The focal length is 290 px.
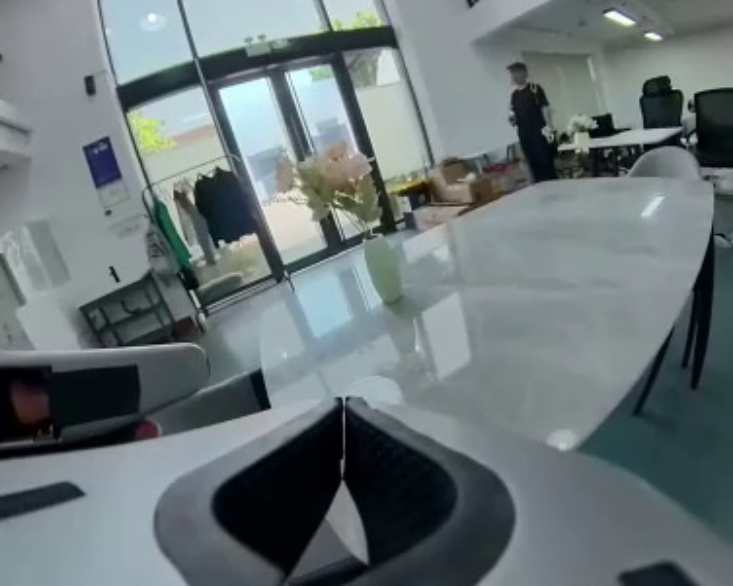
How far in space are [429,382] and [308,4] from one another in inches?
167.20

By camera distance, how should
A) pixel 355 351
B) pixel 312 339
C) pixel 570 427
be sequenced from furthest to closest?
pixel 312 339 > pixel 355 351 > pixel 570 427

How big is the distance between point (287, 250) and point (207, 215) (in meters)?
1.03

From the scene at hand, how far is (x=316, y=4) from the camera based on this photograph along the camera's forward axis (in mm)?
2554

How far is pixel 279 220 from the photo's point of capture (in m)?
3.17

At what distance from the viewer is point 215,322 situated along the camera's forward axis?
2.84 metres

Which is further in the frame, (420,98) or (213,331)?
(420,98)

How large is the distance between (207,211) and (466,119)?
136.12 inches

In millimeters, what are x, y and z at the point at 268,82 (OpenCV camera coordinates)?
(-1081, -2325, 2665)

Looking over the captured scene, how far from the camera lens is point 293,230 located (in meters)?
3.27

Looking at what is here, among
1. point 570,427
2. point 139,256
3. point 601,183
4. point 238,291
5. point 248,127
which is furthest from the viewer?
point 238,291

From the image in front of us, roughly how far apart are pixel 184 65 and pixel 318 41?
155.9cm

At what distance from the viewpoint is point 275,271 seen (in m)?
3.27

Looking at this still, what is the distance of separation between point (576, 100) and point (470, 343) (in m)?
6.80

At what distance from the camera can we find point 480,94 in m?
3.49

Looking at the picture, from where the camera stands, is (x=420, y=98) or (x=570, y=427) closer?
(x=570, y=427)

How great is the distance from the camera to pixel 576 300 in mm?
363

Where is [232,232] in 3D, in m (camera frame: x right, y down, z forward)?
(-1.305, -0.574, 2.661)

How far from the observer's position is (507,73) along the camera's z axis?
11.757 feet

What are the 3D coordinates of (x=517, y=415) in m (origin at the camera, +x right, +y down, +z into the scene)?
(0.141, 0.116, 0.255)

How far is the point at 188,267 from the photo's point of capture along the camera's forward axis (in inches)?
97.57

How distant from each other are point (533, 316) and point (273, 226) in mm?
3156

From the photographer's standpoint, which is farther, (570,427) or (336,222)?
(336,222)
